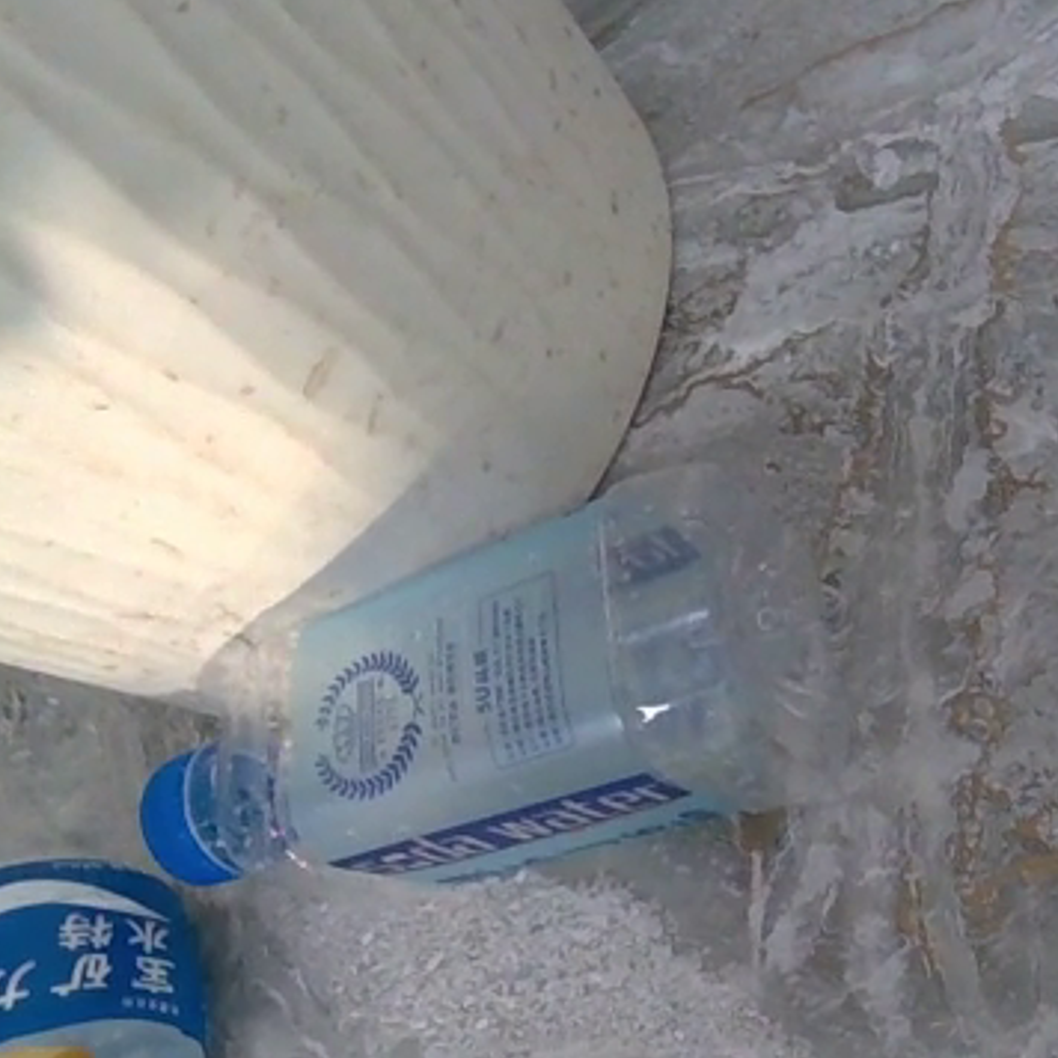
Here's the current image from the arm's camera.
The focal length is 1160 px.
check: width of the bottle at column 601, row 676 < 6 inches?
yes
